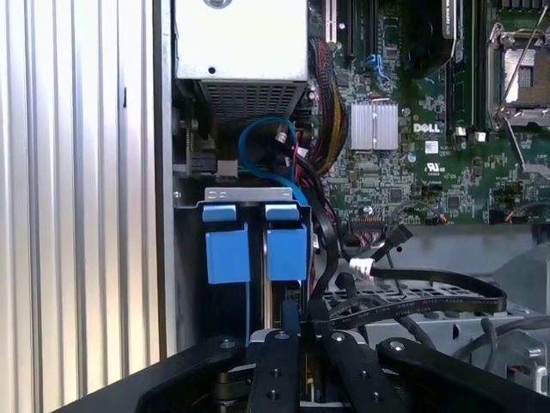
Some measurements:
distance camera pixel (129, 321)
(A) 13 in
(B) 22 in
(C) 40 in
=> (A) 13 in
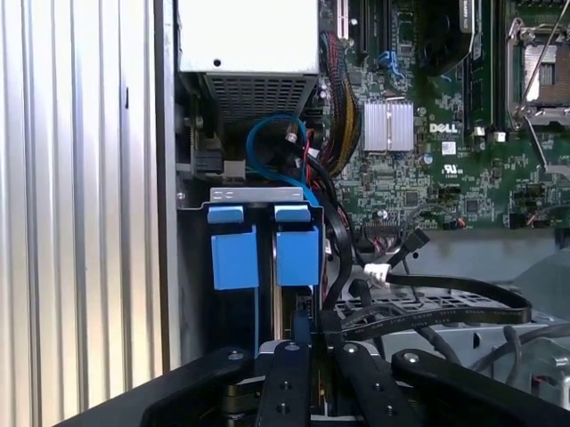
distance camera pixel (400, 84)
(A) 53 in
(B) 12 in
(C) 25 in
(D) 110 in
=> (B) 12 in
